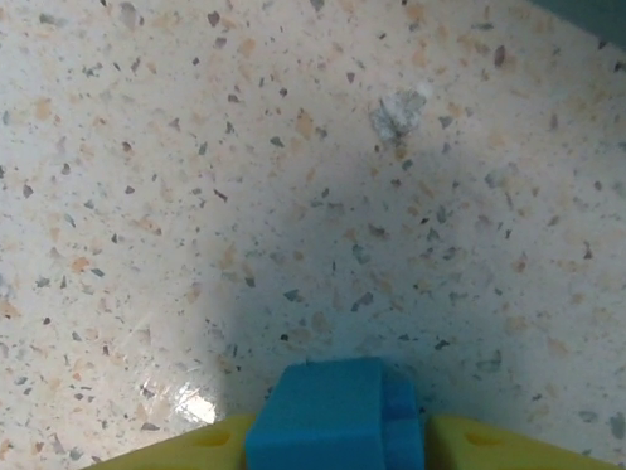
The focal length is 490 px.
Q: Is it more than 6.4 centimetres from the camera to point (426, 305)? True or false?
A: True
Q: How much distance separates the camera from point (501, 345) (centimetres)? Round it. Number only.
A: 9
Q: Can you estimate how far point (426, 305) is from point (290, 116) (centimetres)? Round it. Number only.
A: 4
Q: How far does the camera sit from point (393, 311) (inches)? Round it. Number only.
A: 4
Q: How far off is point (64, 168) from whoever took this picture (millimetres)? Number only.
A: 102
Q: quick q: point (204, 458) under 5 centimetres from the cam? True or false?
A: False
